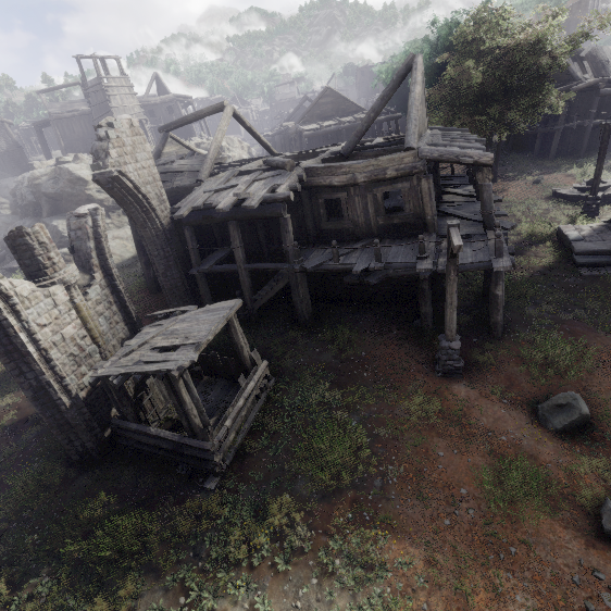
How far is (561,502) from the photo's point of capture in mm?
7218

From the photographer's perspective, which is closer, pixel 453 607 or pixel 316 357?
pixel 453 607

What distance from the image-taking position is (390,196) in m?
20.0

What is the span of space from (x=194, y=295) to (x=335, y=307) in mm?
7011

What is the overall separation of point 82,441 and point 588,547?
1204cm

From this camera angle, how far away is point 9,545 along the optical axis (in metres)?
8.30

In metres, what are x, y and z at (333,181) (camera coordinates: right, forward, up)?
(1.09, 13.69, 4.88)

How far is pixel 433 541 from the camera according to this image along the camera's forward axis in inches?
275

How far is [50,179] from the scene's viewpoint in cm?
2692

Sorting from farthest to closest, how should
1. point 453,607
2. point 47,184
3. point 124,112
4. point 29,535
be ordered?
point 124,112 > point 47,184 > point 29,535 > point 453,607

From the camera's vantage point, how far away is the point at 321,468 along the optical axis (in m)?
8.78

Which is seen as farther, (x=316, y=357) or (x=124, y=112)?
(x=124, y=112)

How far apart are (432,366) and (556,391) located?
10.9ft

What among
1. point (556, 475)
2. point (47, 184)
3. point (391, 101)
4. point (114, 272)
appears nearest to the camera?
point (556, 475)

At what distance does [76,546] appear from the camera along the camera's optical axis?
25.6 ft

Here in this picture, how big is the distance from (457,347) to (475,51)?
899 inches

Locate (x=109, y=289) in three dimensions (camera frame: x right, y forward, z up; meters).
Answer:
(-6.41, 11.37, 0.51)

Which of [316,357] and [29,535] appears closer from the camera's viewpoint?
[29,535]

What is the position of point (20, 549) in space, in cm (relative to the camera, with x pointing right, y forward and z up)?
(-664, 804, -568)

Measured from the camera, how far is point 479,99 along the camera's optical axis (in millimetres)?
24674

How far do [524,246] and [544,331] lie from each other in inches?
338

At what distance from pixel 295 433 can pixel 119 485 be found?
4880mm

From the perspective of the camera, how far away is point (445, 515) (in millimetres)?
7343
